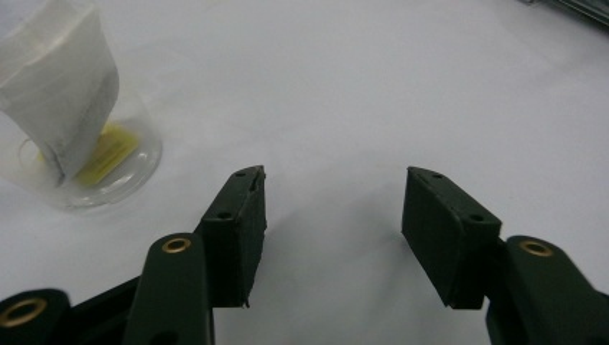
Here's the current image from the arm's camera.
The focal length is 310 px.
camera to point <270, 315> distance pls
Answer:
10.1cm.
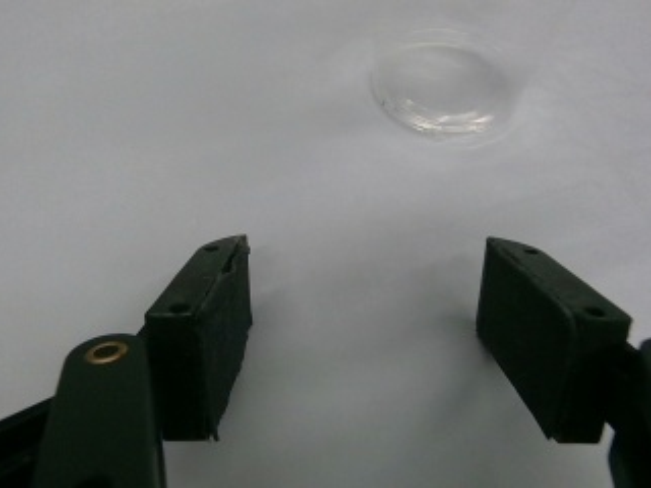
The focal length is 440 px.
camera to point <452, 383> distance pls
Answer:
10.3cm.
